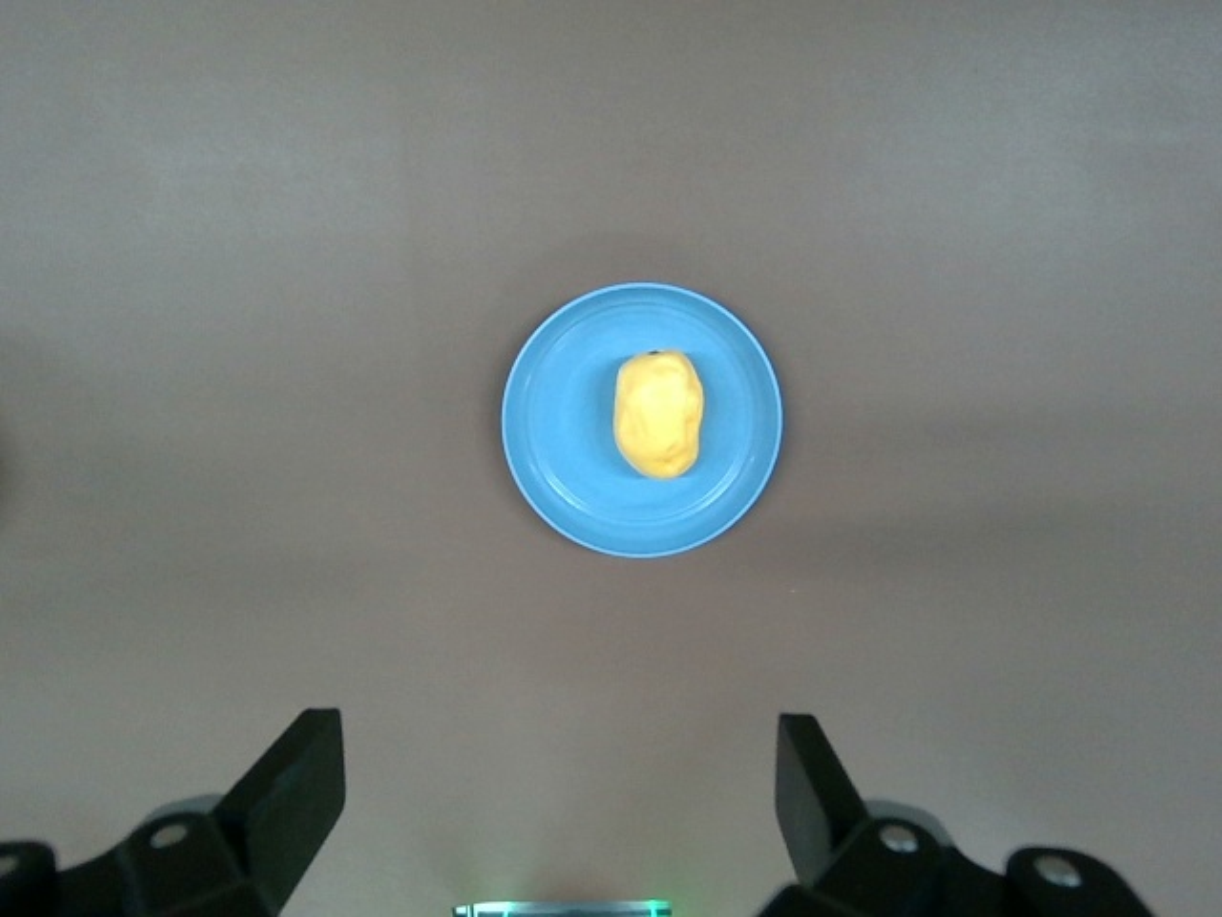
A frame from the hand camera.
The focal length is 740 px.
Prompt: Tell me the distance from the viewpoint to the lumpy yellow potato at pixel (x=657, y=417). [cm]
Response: 48.7 cm

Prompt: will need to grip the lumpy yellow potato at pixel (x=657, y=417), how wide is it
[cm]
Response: 6.0 cm

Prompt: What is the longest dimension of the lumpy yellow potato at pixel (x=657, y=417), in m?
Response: 0.087 m

